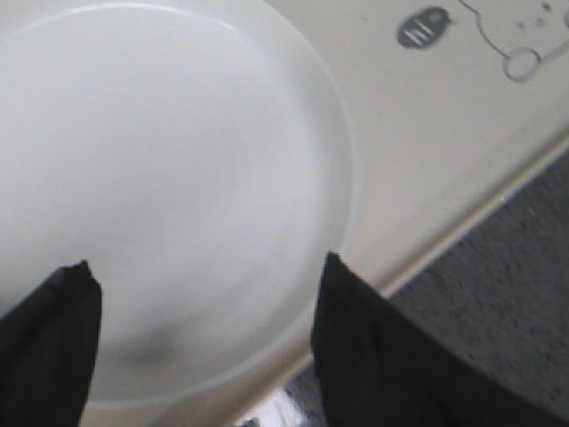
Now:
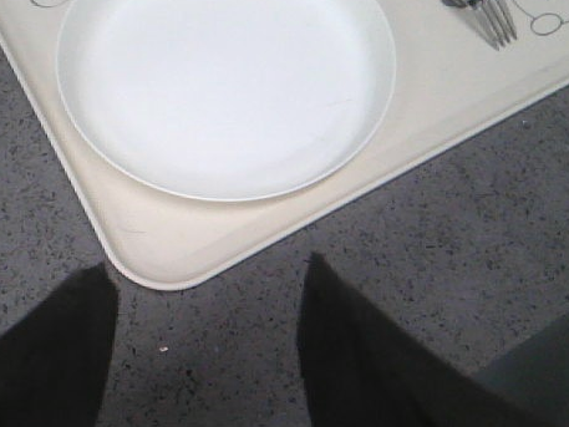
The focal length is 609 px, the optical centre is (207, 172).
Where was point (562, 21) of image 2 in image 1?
[539, 59]
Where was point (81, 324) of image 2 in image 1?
on the gripper
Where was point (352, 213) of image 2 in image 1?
hidden
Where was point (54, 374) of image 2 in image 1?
on the gripper
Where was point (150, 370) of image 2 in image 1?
out of view
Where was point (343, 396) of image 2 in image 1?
on the gripper
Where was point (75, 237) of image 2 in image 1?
out of view
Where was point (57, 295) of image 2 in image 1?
on the gripper
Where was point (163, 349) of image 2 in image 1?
out of view
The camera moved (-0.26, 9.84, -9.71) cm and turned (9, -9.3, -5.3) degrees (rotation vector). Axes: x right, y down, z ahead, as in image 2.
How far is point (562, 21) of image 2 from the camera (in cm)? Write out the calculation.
In image 1: (539, 59)
Lens distortion: small
Without the rotation = (539, 59) rotated by (-9, 9.3, 5.3) degrees = (681, 188)
Disparity in y = 188 - 21 = 167 px
Pixels from centre = 188 - 172 = 16 px
Depth = (focal length · move down - pixels from centre · move ahead) / disparity = (609 · 9.84 - 16 · (-9.71)) / 167 = (5992.56 - (-155.36)) / 167 = 6147.92 / 167 = 36.8 cm
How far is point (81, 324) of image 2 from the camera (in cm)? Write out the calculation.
In image 1: it moves with the camera, so can't triangulate
Depth ≈ 10.5 cm
